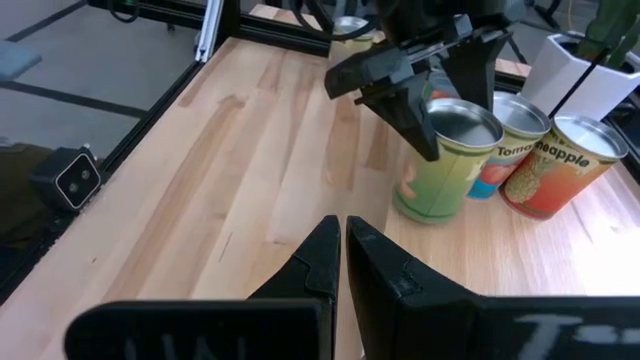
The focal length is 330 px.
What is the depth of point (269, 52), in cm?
61.4
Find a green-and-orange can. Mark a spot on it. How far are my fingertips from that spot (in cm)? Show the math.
Where the fingertips would meet: at (348, 234), depth ≈ 10.9 cm
Green-and-orange can: at (434, 184), depth ≈ 29.1 cm
Ahead = object depth - fingertip depth = 29.1 - 10.9 = 18.2 cm
Right of the fingertips ≈ 9.4 cm
Down from the fingertips ≈ -1.3 cm
Straight-line distance = √(ahead² + right² + down²) = √(18.2² + 9.4² + (-1.3)²) = 20.5 cm
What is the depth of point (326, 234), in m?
0.090
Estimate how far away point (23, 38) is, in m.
1.909
